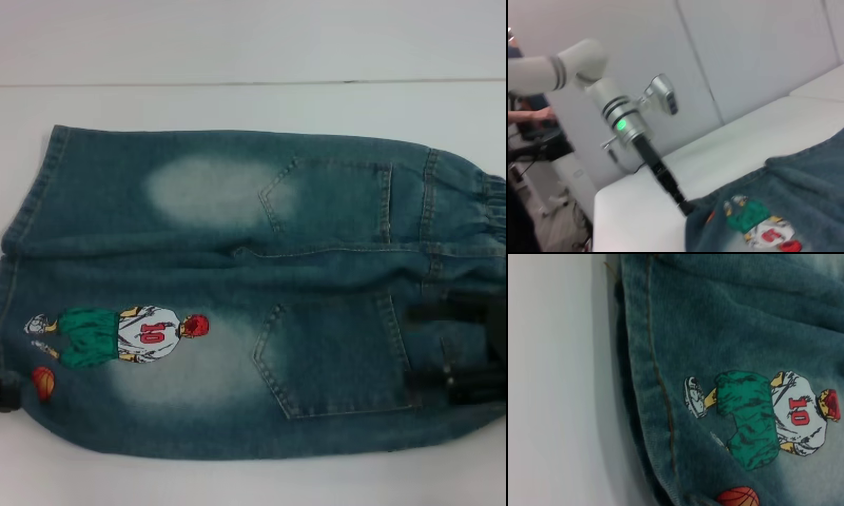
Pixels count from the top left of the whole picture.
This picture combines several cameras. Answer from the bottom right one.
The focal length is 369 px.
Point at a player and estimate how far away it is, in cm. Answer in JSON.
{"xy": [771, 416], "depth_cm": 24.5}
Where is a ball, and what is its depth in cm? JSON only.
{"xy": [738, 502], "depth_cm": 20.3}
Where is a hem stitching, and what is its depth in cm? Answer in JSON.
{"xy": [659, 379], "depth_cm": 18.9}
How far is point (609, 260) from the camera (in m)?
0.190
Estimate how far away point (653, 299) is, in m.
0.195
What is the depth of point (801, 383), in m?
0.276
